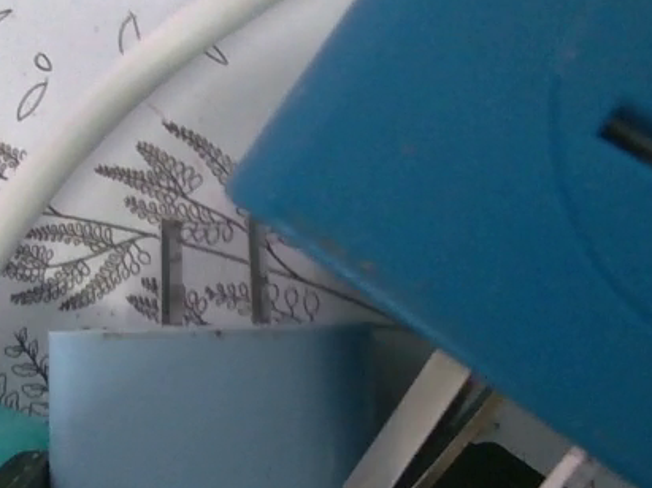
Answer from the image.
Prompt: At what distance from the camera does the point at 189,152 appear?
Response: In this image, the depth of the point at 189,152 is roughly 10.8 centimeters.

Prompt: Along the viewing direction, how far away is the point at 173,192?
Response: The estimated depth of the point at 173,192 from the camera is 10.8 centimeters.

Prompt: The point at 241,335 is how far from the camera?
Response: Looking through the camera, the point at 241,335 is about 8.1 centimeters away.

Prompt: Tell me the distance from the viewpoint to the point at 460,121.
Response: From the look of it, the point at 460,121 is 4.6 centimeters from the camera.

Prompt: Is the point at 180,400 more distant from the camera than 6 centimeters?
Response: yes

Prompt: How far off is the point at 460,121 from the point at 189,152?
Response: The distance of the point at 189,152 from the point at 460,121 is about 7.0 centimeters.

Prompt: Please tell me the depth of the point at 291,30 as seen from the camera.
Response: From the look of it, the point at 291,30 is 10.8 centimeters from the camera.

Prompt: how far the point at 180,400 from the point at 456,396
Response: From the point at 180,400 to the point at 456,396 it is 3.2 centimeters.

